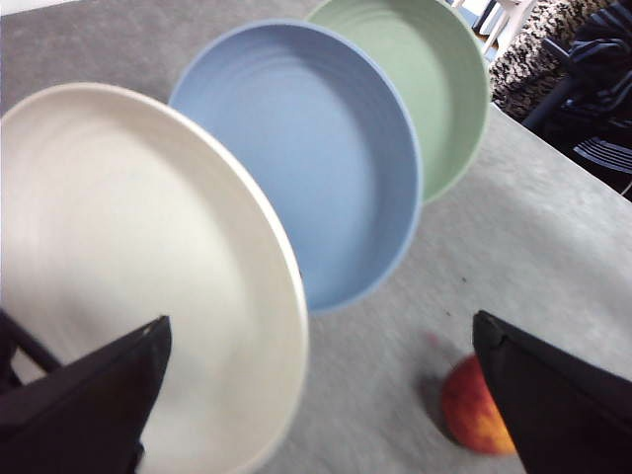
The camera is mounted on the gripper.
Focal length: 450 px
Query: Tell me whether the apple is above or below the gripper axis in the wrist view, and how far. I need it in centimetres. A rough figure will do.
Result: Down: 16 centimeters
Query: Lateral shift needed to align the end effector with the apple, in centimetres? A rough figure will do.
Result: Right: 11 centimeters
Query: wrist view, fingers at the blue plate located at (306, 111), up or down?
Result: Up
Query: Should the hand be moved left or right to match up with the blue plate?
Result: Left
